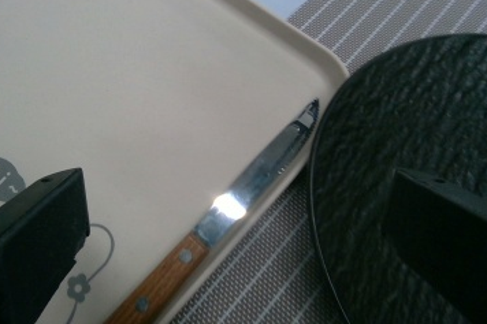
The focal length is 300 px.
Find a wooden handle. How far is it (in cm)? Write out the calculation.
Position in the image: (163, 279)
Edges: (148, 277), (170, 297)
Apparent size = sqrt((170 - 148)^2 + (297 - 277)^2) = 30 px
True size: about 1.4 cm
Depth = focal length * true size / apparent size = 300 * 1.4 / 30 = 14.0 cm
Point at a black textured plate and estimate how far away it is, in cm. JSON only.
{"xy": [409, 153], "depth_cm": 15.6}
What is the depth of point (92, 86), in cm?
18.1
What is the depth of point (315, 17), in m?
0.205
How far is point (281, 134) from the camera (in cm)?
17.0
